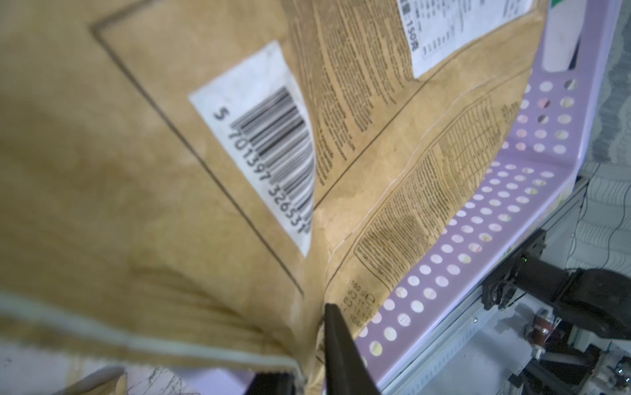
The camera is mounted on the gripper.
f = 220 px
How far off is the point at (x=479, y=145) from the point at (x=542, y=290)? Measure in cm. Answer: 38.8 centimetres
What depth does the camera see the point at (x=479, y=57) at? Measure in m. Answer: 0.139 metres
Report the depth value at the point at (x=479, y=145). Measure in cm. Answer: 16.1 centimetres
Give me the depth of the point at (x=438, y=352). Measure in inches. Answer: 15.0 inches
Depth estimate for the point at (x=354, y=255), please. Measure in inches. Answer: 4.8 inches
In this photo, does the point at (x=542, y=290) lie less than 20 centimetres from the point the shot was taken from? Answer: no
